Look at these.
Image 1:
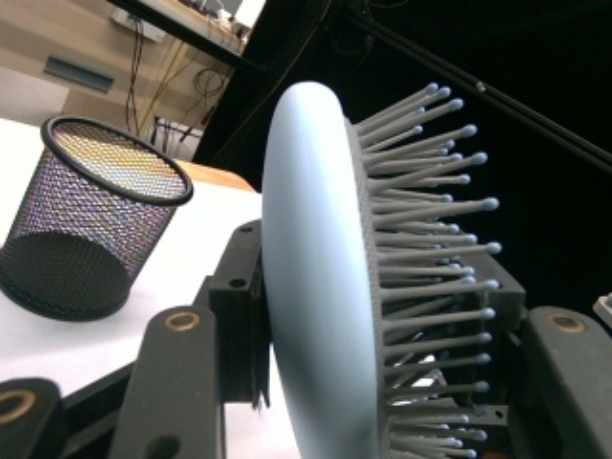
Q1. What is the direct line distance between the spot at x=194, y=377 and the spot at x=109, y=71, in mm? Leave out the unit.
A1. 1615

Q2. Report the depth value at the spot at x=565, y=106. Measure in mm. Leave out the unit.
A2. 1102

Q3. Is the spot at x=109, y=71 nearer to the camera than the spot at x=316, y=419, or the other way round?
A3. spot at x=316, y=419

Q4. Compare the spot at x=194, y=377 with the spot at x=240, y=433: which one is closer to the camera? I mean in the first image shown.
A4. spot at x=194, y=377

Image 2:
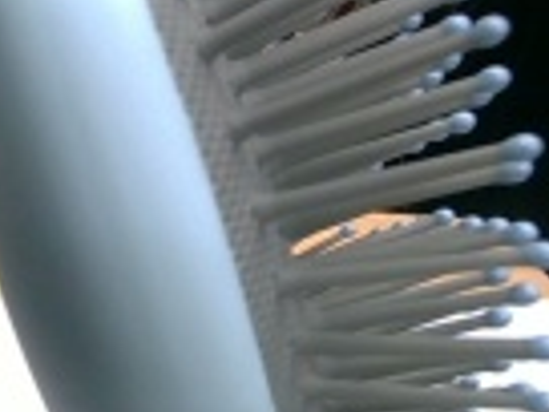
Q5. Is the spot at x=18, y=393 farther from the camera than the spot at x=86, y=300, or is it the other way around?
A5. spot at x=18, y=393

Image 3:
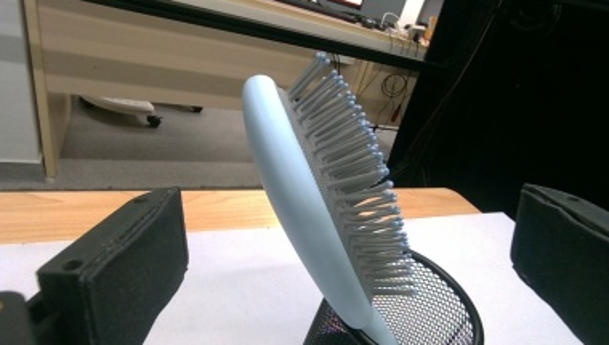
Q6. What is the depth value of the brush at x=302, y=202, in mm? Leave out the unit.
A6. 101

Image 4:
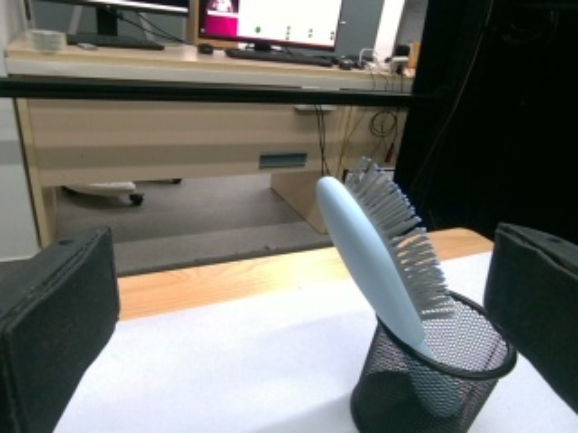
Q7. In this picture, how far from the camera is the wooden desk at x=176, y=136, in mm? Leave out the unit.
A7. 1363

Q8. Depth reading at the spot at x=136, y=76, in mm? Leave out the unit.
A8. 1178

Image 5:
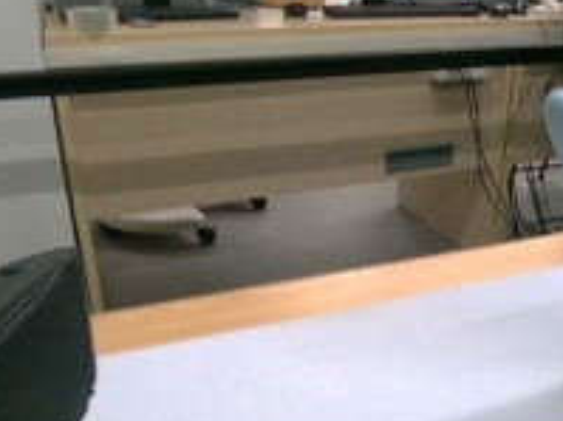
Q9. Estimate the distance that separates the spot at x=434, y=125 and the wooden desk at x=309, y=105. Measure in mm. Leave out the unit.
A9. 371

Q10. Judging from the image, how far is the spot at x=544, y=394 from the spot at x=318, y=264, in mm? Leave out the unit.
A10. 1550

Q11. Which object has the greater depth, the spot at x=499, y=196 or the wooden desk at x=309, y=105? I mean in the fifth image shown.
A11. spot at x=499, y=196

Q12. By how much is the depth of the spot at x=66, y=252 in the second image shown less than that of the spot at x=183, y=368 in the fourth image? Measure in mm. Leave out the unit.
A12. 269

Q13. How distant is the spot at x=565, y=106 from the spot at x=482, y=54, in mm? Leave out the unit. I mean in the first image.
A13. 269

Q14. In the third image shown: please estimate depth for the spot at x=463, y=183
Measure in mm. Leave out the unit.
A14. 1501

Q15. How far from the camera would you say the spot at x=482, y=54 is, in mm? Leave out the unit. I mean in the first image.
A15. 1196

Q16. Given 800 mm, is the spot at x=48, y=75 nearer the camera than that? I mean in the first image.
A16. no

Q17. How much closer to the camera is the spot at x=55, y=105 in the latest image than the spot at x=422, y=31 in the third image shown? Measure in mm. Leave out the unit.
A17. 221

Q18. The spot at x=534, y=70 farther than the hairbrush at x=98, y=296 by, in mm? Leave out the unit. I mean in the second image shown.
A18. 1432

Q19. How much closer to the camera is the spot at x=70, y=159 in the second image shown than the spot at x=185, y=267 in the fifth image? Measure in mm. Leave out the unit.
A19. 1888

